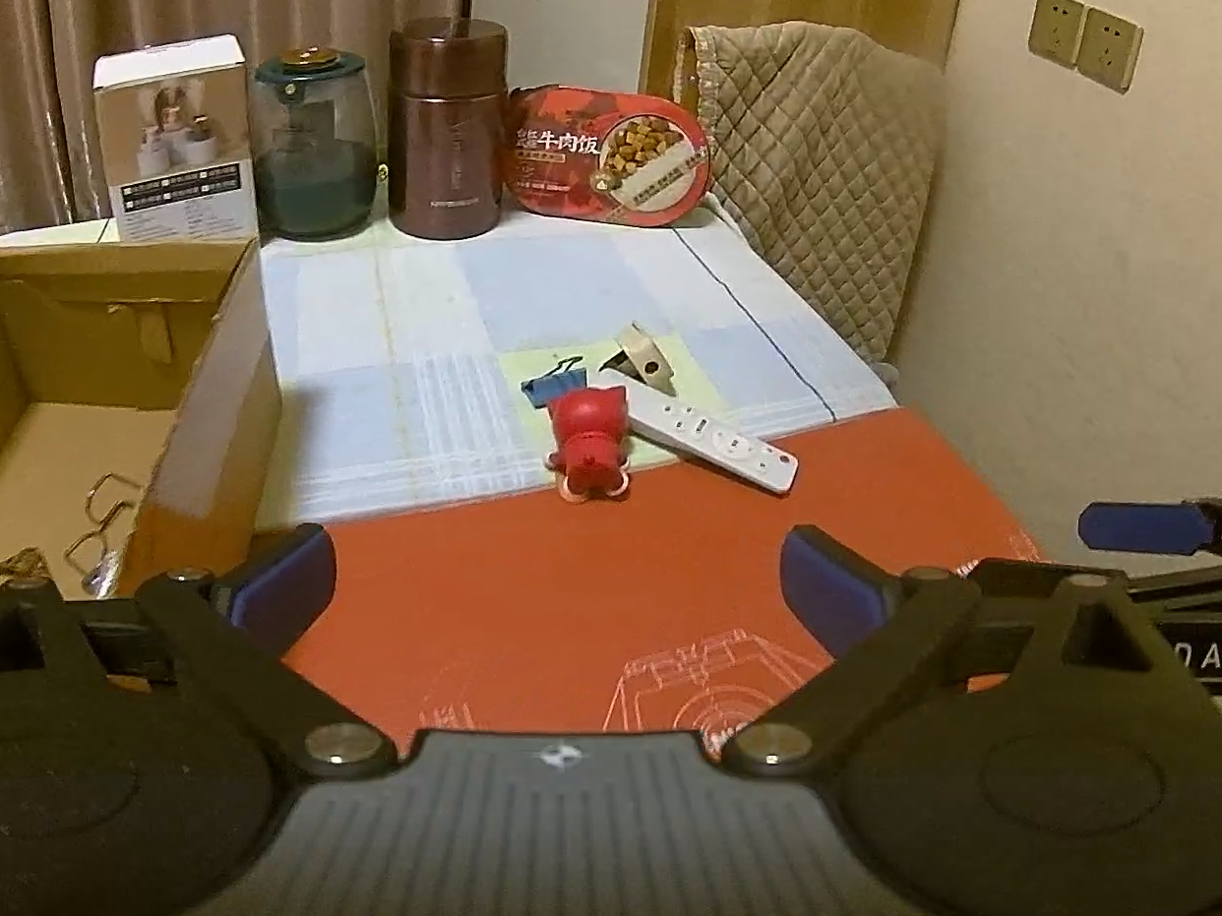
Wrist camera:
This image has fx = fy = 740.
Q: If y counts upward from the bottom of the image, does min(y of the brown flask at (449, 122), y of the white remote at (712, 442)) equal the y of the brown flask at (449, 122)?
A: no
Q: If the camera were level and pointing due north, would the checked cloth at (422, 311) be toward the west or east?
A: west
Q: If we cropped this photo down to only its left half, would the quilted chair at (816, 162) still be in it?
A: no
Q: Looking through the camera, which side of the blue binder clip at (544, 386) does the quilted chair at (816, 162) not sit on, right or left?
A: left
